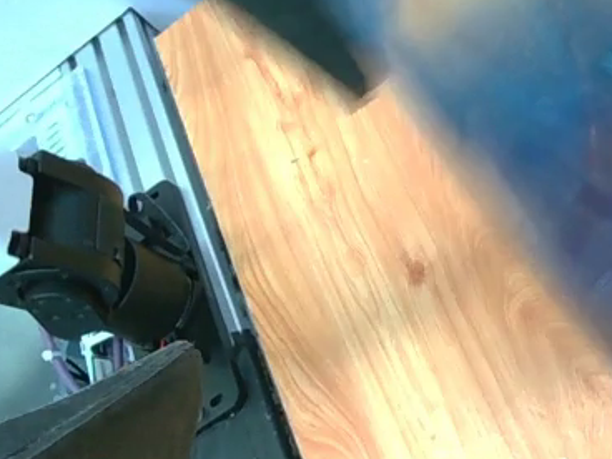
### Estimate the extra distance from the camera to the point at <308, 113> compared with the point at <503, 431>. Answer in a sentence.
Depth difference is 17 centimetres.

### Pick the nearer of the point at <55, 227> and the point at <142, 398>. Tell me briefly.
The point at <142, 398>.

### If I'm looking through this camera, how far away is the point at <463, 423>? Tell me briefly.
Looks like 38 centimetres.

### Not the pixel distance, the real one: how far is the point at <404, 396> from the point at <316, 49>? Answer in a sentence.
They're about 34 centimetres apart.

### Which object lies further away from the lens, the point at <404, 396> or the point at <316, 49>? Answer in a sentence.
The point at <404, 396> lies farther out.

